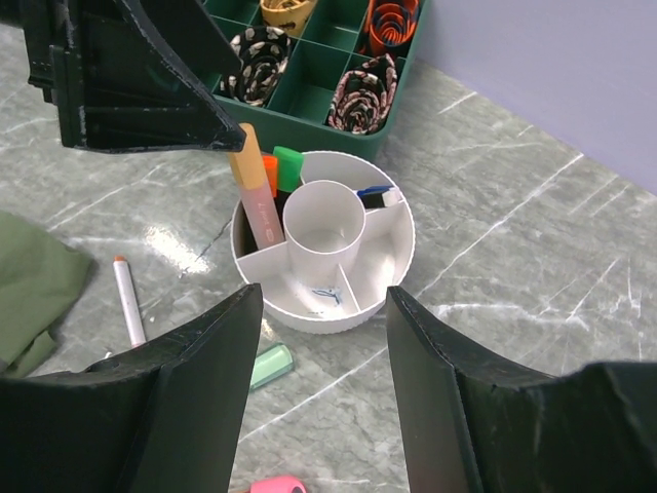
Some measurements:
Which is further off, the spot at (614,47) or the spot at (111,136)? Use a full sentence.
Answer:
Measured from the camera, the farther of the spot at (614,47) and the spot at (111,136) is the spot at (614,47).
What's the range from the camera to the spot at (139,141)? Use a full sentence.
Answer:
The estimated depth of the spot at (139,141) from the camera is 202 mm.
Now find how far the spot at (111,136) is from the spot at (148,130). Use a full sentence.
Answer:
The spot at (148,130) and the spot at (111,136) are 17 mm apart.
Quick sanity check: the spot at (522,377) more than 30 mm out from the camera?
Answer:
Yes
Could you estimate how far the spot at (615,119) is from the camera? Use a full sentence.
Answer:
The spot at (615,119) appears at a camera distance of 434 mm.
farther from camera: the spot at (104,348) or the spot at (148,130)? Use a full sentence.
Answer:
Out of the spot at (104,348) and the spot at (148,130), the one further from the camera is the spot at (104,348).
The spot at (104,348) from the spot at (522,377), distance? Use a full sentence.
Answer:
From the spot at (104,348) to the spot at (522,377) it is 402 mm.
